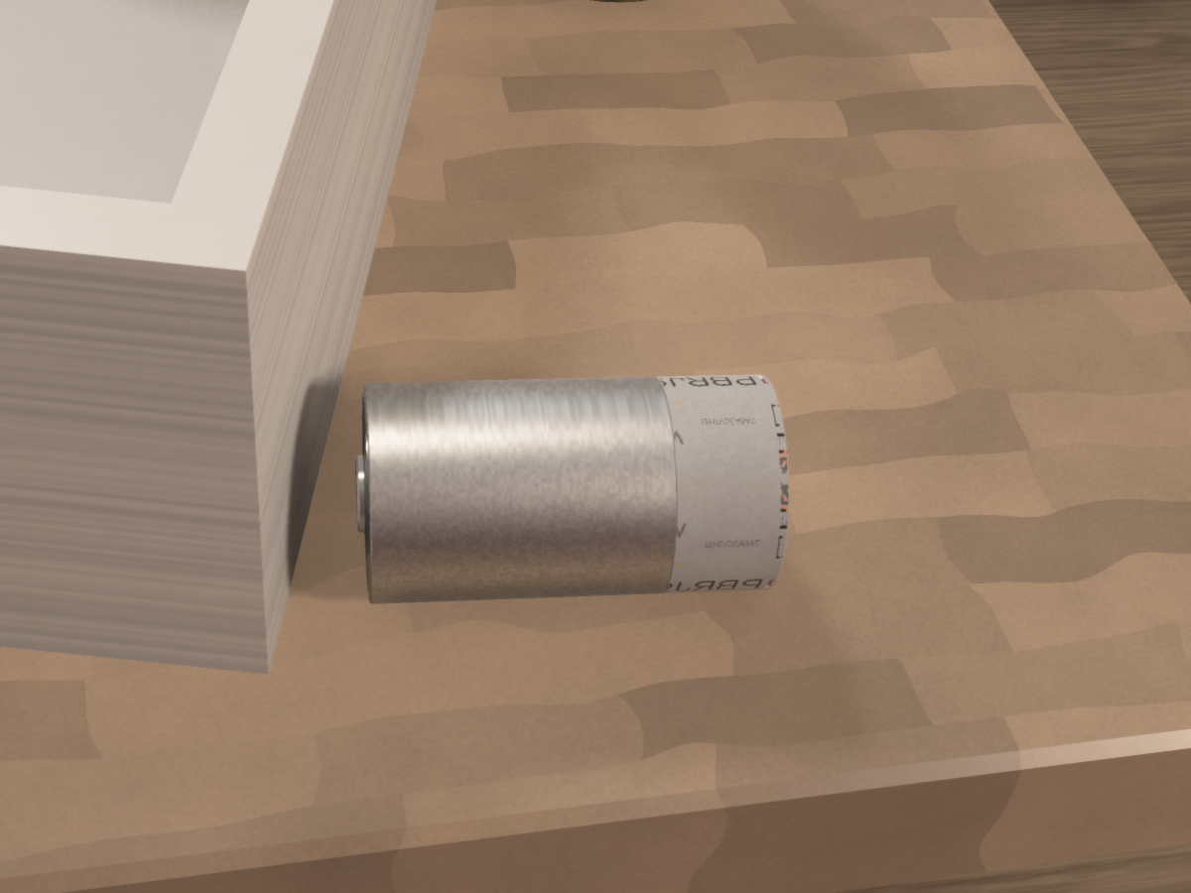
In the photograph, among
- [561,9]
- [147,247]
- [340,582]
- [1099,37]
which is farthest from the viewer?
[1099,37]

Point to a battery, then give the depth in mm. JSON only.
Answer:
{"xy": [571, 487], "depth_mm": 279}

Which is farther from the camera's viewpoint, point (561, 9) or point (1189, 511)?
point (561, 9)

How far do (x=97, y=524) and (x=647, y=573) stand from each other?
79 mm

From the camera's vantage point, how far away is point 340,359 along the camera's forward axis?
13.00 inches

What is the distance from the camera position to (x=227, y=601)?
10.86 inches

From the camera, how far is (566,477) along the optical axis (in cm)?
27.9

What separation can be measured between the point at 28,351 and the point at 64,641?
0.183 feet

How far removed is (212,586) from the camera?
274mm

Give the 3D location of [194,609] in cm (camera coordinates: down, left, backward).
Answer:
(2.3, 5.7, -27.7)

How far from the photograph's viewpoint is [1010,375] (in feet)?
1.145

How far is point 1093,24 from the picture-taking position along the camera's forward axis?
1769 millimetres

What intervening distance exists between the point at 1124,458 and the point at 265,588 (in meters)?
0.151

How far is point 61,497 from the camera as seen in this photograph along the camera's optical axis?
264 millimetres

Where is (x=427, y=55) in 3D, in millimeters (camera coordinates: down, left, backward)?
(-82, 35, -411)

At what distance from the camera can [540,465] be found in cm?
27.9

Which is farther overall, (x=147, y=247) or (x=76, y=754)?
(x=76, y=754)
